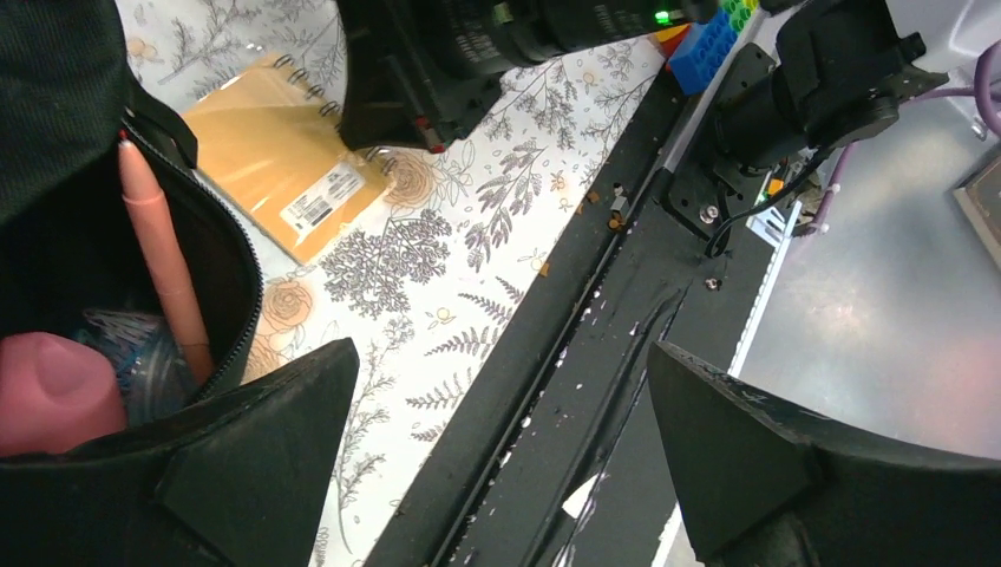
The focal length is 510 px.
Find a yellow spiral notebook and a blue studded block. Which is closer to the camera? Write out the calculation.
Yellow spiral notebook: pixel (300, 183), depth ≈ 30.0 cm
Blue studded block: pixel (697, 59), depth ≈ 38.7 cm
Compare the depths: 30.0 < 38.7
Answer: yellow spiral notebook
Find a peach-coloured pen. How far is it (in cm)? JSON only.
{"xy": [144, 197], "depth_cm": 15.5}
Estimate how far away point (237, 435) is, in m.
0.086
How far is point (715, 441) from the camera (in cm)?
10.1
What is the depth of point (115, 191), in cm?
17.9
